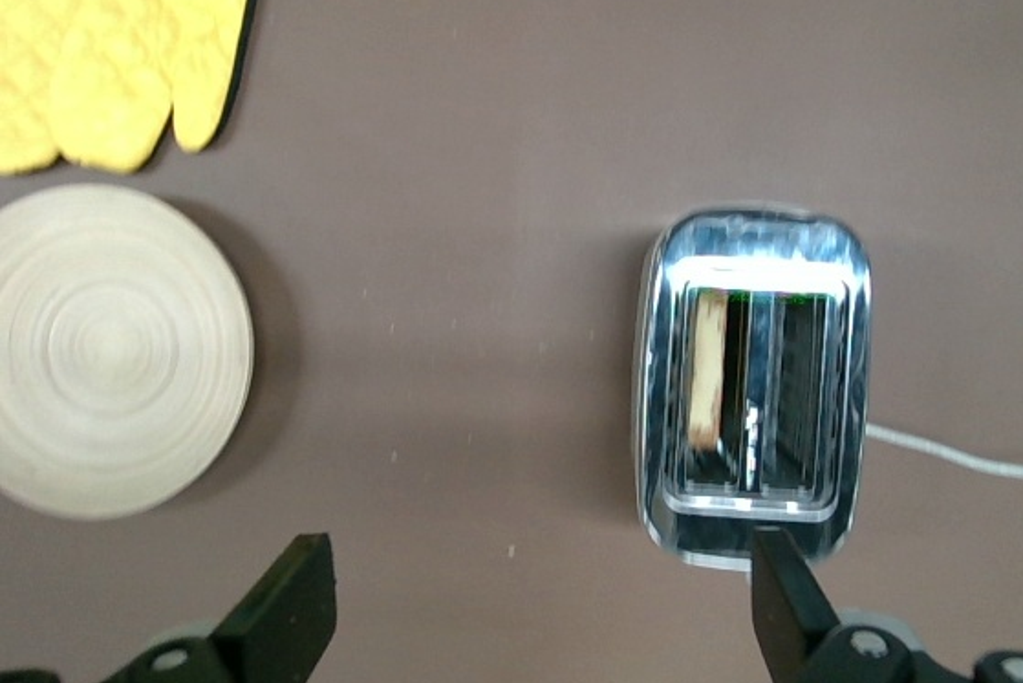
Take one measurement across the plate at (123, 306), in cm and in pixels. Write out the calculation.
Actual span: about 30.7 cm
Edge pixels: (126, 187), (126, 515)
Span in pixels = 515 - 187 = 328 px
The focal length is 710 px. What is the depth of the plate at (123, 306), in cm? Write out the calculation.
Depth = focal length * actual span / span in pixels = 710 * 30.7 / 328 = 66.5 cm
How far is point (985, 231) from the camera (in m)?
0.66
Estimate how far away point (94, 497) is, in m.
0.66
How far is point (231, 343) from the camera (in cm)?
64.9
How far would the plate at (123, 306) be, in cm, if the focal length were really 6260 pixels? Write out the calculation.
Depth = focal length * actual span / span in pixels = 6260 * 30.7 / 328 = 585.9 cm
